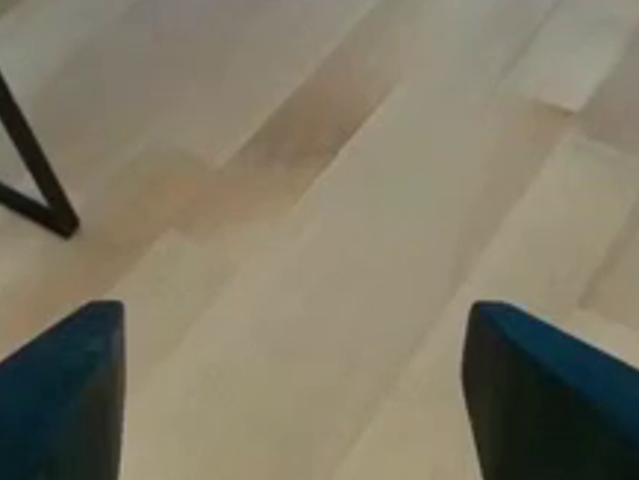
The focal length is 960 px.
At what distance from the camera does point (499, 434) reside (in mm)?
95

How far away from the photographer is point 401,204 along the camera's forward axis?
0.48 metres

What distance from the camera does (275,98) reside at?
0.54m

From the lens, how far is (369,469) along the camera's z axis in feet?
1.28

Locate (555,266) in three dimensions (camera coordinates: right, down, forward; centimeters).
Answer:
(10.5, 1.1, 45.0)

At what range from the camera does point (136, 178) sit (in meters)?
0.50

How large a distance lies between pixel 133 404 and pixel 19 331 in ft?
0.24

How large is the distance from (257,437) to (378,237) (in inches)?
4.66

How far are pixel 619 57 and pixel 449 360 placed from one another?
0.719 ft

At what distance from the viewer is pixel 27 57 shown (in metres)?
0.57

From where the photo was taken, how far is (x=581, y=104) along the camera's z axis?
0.52 metres

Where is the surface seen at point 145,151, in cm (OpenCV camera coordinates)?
(-9.7, -4.9, 51.4)

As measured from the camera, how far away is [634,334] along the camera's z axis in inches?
16.72

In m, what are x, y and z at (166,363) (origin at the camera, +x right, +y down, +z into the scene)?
(-0.070, 0.055, 0.426)

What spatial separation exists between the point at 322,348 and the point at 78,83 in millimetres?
239

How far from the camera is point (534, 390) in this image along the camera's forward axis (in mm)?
87

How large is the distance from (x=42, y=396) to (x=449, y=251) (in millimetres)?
387

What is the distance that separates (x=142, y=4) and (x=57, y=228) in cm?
19.2
